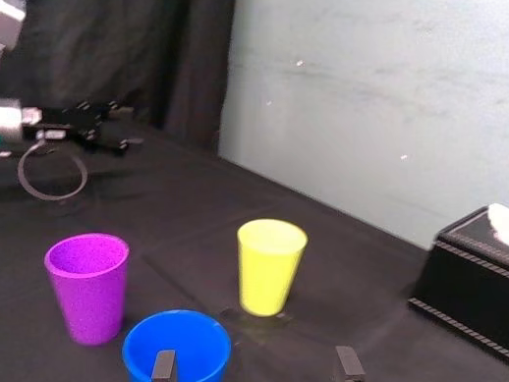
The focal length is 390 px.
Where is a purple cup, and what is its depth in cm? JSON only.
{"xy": [89, 287], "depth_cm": 29.5}
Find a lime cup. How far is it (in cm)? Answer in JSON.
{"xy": [269, 267], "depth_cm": 35.1}
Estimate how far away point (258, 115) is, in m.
1.066
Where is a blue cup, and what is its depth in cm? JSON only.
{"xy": [188, 359], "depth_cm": 27.9}
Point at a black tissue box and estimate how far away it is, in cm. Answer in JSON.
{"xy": [487, 283], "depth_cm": 35.3}
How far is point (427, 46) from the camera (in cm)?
70.1
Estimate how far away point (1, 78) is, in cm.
80.7
